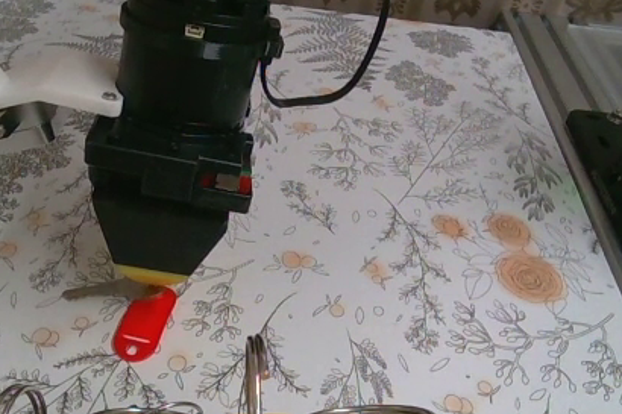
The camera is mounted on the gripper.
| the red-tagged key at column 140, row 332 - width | 2 centimeters |
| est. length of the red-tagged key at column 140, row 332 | 4 centimeters |
